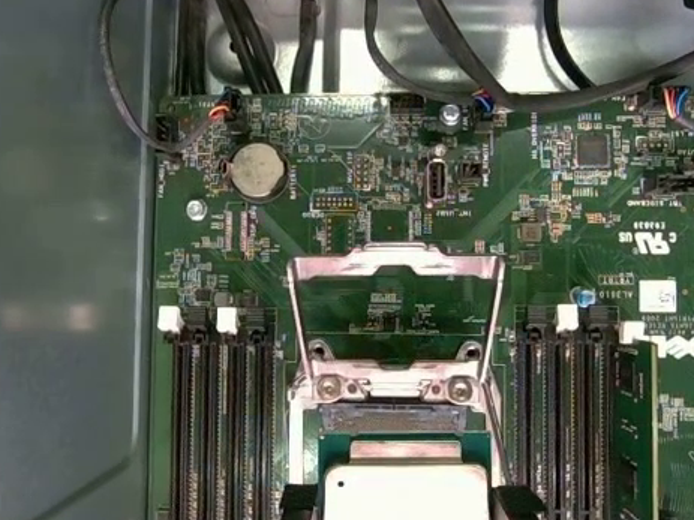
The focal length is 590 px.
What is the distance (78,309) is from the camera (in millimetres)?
178

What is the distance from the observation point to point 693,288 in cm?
20.8

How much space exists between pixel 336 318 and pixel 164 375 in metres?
0.067

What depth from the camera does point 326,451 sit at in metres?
0.152

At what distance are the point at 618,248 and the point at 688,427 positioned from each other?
0.224 feet

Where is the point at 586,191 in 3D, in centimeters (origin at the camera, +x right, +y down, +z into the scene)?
(8.8, -2.5, 21.4)

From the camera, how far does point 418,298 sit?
0.217 meters

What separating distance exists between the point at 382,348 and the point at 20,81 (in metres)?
0.140

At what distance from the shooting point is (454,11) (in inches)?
9.25

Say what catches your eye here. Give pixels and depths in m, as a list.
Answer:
- cpu cover (399, 260): 0.165 m

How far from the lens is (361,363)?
0.209 meters

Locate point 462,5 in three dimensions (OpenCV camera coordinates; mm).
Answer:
(46, -102, 235)

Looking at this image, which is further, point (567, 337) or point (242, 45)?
point (242, 45)

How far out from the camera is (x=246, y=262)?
0.222 meters

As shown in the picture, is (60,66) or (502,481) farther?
(502,481)

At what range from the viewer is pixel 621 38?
0.229 m

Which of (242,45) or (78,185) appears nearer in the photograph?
(78,185)

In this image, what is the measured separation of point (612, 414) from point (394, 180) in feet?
0.369
